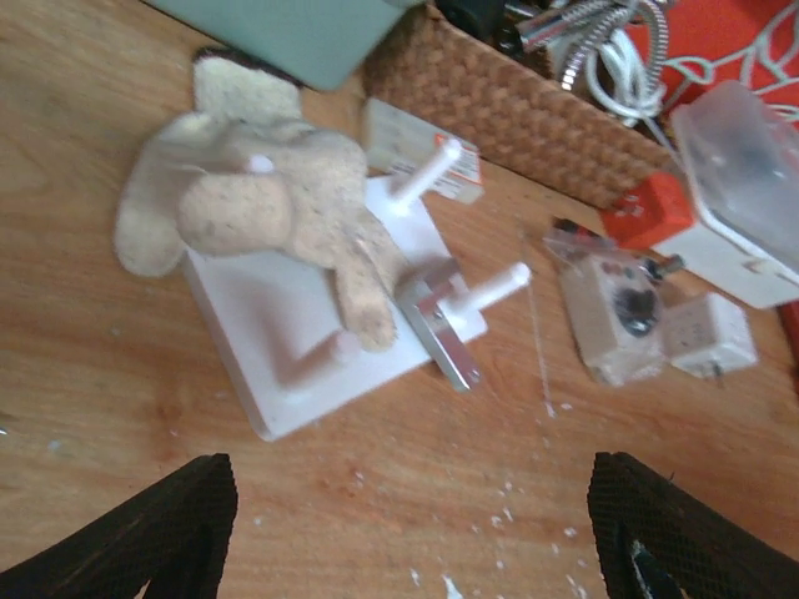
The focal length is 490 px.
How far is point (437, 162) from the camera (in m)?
0.279
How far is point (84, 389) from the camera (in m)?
0.197
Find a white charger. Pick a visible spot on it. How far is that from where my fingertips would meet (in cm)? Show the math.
Where the fingertips would meet: at (411, 476), depth ≈ 9.5 cm
White charger: at (705, 330), depth ≈ 42.9 cm
Ahead = object depth − fingertip depth = 42.9 − 9.5 = 33.4 cm
Right of the fingertips ≈ 26.4 cm
Down from the fingertips ≈ -1.2 cm
Total distance = √(ahead² + right² + down²) = √(33.4² + 26.4² + (-1.2)²) = 42.6 cm
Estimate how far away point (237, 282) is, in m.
0.235
